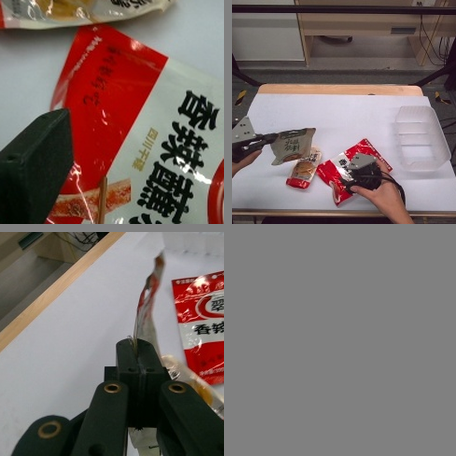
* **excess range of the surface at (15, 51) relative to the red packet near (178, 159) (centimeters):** 4.8
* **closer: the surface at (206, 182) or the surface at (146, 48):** surface at (206, 182)
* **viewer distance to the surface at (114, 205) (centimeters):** 12.5
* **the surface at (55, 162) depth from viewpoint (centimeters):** 8.4
